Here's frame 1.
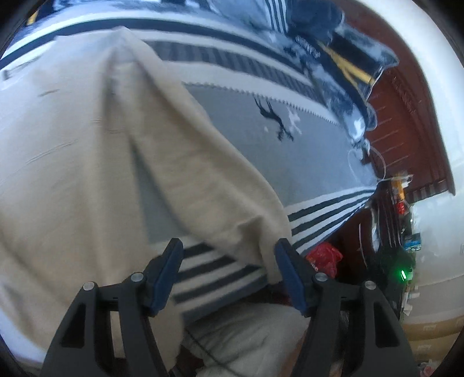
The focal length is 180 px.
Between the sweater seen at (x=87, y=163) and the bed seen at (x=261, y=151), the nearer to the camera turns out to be the sweater.
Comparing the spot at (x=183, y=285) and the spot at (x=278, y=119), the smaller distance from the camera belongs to the spot at (x=183, y=285).
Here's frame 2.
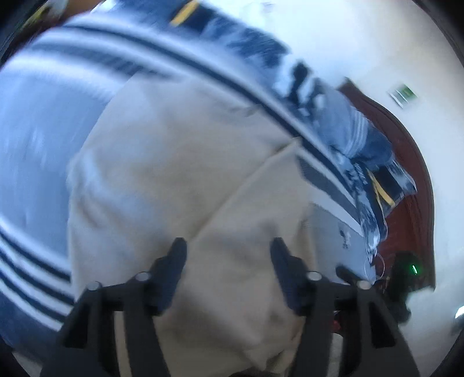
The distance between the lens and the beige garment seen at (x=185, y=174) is 24.3 cm.
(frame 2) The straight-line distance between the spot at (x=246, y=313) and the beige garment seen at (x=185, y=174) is 21.3 cm.
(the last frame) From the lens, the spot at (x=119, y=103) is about 22.4 cm away.
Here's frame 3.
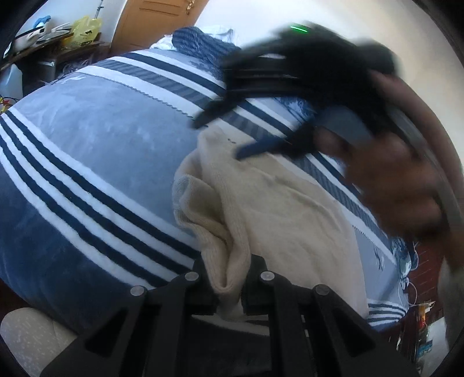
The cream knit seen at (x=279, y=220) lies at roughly 24.1 cm from the camera.
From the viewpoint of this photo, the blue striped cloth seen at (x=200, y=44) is 67.4 cm away.
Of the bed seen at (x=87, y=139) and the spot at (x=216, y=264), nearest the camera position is the spot at (x=216, y=264).
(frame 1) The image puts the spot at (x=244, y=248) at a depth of 21.2 cm.
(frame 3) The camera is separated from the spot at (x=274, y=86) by 11.1 cm.
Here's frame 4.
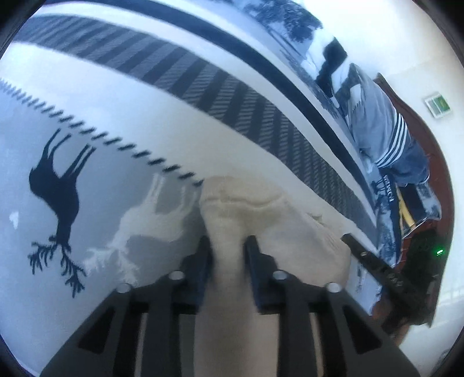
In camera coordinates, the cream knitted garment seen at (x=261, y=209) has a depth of 14.2 cm.
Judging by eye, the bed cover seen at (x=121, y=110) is 11.9 cm from the camera.
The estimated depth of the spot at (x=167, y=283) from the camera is 7.0 cm.
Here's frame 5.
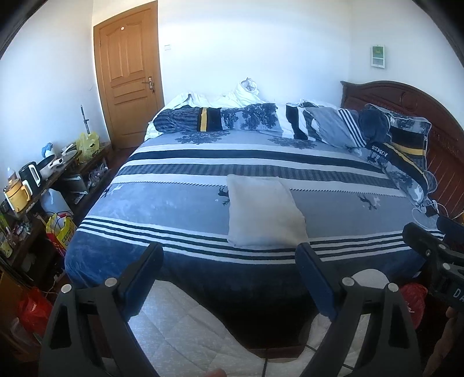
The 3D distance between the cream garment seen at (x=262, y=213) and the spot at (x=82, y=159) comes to 168.8 cm.
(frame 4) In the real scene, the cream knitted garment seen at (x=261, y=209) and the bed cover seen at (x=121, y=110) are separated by 14.4 cm, point to point.
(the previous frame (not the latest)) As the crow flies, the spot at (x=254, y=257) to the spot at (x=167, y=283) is 5.0 cm.
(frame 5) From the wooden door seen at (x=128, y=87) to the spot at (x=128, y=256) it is 230.9 cm.
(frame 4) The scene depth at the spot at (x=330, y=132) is 40.6 cm.
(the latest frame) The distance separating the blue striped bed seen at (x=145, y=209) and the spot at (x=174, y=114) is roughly 85.6 cm.
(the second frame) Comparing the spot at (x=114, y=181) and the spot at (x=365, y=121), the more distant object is the spot at (x=365, y=121).
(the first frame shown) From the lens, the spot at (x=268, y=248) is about 20.7 cm away.
